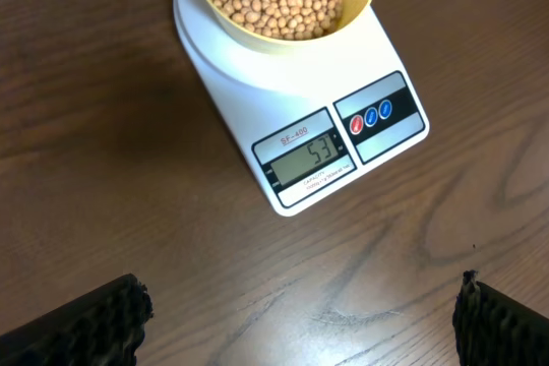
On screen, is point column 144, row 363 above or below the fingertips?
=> Below
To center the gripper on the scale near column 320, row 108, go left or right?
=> Right
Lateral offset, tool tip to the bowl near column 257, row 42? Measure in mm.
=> Left 28 mm
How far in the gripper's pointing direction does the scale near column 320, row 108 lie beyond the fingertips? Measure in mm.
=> 184 mm
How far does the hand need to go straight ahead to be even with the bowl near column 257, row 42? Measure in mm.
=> 146 mm
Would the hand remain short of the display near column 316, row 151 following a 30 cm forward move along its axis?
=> Nope
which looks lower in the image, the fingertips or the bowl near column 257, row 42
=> The fingertips
